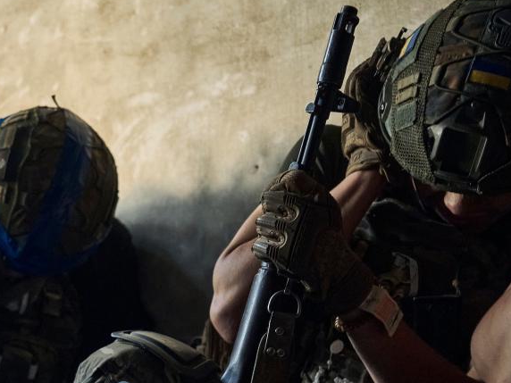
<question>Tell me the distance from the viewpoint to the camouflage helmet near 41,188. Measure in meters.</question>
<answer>2.32 m.</answer>
